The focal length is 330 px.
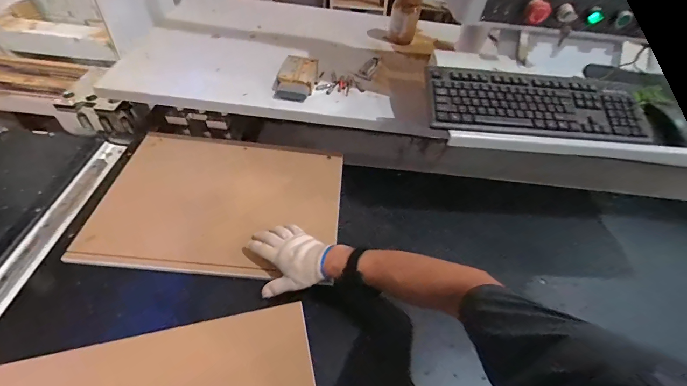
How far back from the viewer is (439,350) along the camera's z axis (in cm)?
60.1

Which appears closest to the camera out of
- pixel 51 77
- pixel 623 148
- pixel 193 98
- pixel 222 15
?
pixel 623 148

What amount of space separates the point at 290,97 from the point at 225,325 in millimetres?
521

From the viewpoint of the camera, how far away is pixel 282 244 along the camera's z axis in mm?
619

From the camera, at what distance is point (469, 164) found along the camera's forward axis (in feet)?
3.425

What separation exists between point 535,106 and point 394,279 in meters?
0.437

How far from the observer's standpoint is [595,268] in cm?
86.8

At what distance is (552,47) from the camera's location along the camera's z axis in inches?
27.94

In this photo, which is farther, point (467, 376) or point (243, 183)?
point (243, 183)

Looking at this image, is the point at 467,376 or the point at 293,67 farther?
the point at 293,67

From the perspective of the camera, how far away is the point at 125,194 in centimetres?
70.7

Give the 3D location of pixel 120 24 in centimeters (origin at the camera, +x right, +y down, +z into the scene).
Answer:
(-57.3, -43.3, 84.5)

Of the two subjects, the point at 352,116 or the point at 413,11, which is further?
the point at 413,11

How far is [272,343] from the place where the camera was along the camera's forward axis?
0.481 metres

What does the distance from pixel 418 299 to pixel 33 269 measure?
70.9 centimetres

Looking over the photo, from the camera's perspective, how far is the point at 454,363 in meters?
0.581

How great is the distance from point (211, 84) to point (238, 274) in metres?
0.459

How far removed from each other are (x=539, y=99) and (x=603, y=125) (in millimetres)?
136

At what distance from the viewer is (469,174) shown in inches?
44.58

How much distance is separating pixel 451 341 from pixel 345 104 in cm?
56.0

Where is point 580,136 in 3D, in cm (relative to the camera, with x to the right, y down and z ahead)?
(45.7, -11.0, 63.6)

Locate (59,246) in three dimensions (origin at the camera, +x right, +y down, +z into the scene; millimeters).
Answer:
(-559, 105, 648)

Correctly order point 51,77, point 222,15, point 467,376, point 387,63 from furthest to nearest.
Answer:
point 51,77, point 222,15, point 387,63, point 467,376
